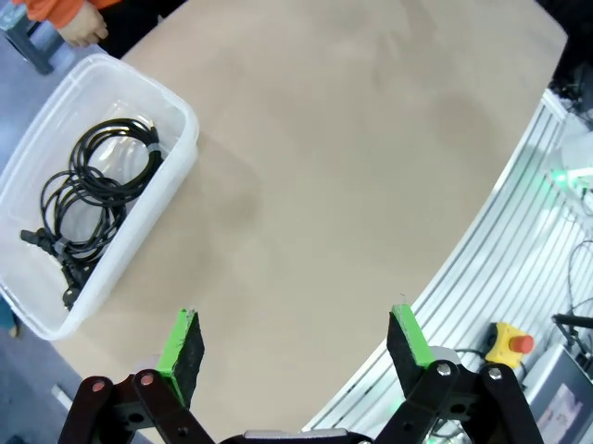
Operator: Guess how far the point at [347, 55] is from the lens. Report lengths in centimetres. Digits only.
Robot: 47.6
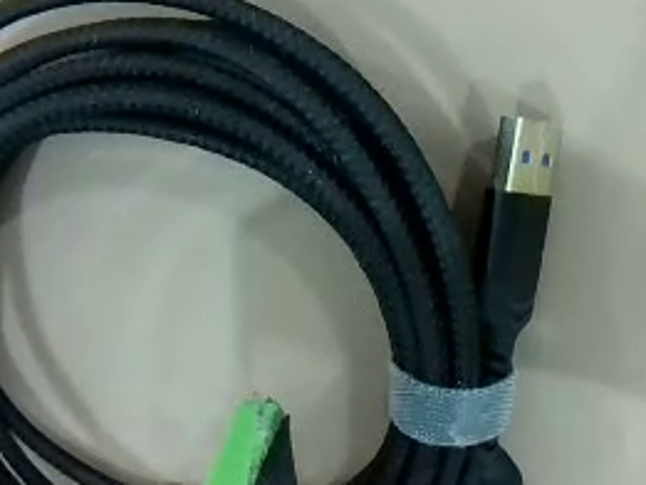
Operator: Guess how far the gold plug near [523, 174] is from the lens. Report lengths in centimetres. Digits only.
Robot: 14.2
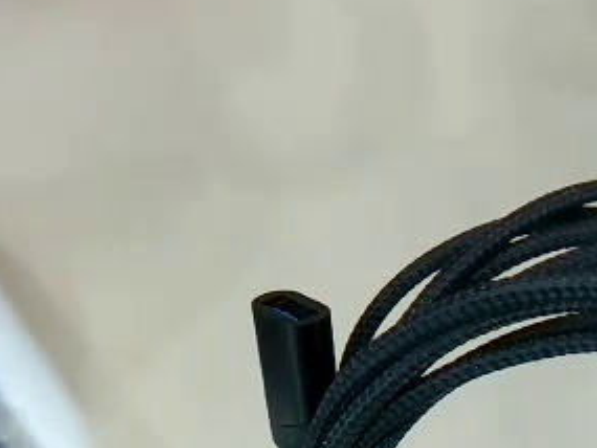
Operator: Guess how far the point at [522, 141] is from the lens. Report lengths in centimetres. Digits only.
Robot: 40.0
